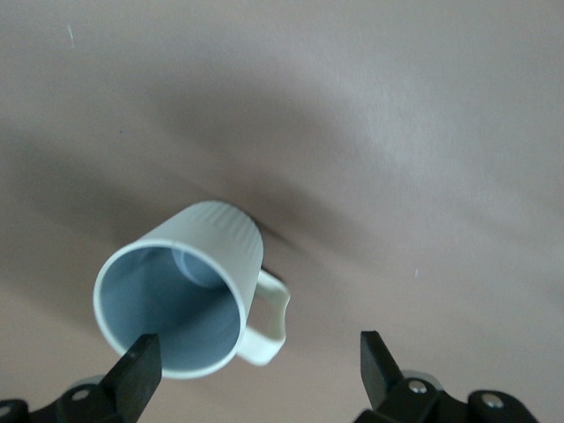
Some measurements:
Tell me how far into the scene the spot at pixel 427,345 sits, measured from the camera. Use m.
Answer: 0.287
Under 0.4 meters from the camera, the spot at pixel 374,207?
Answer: yes
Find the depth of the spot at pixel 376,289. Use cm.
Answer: 27.6
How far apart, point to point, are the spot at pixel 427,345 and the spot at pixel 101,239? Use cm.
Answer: 28.8
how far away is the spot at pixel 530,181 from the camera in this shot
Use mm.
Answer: 243
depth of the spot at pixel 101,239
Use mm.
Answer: 281
